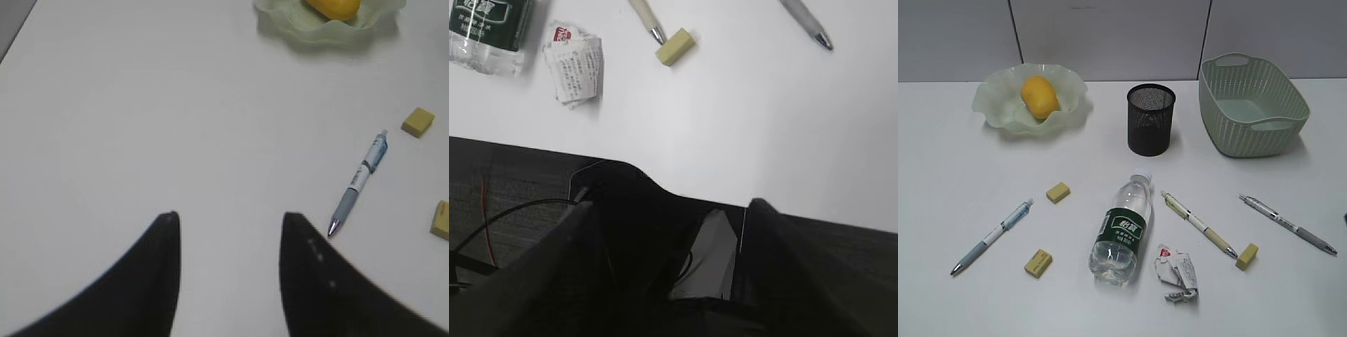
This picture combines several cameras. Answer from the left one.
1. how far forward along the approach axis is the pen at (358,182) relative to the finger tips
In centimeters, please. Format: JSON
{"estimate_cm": 26}
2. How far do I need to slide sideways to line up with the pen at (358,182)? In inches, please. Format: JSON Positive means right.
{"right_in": 5}
